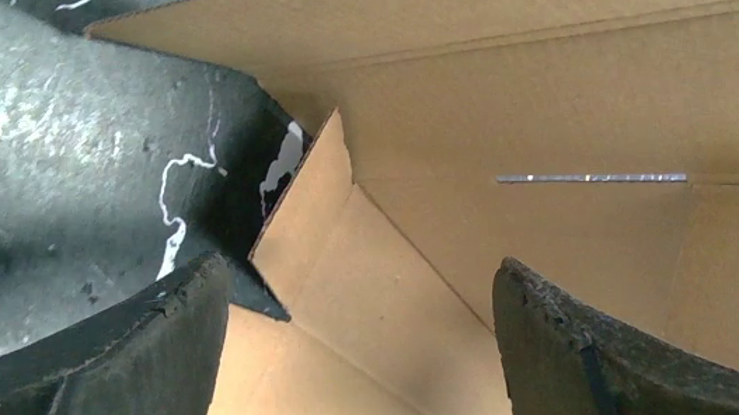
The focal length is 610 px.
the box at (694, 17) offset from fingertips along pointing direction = 16 millimeters.
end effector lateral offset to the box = 64 millimeters to the right.
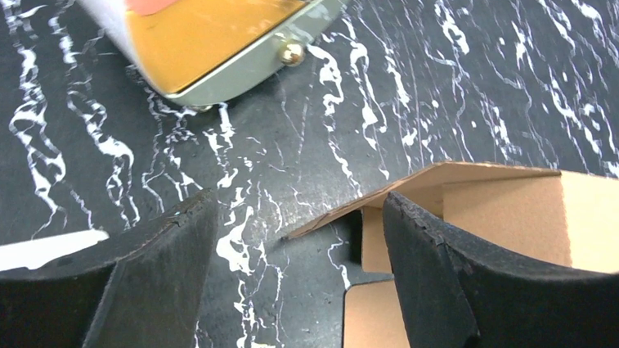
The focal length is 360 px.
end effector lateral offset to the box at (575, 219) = 133 millimeters to the right.
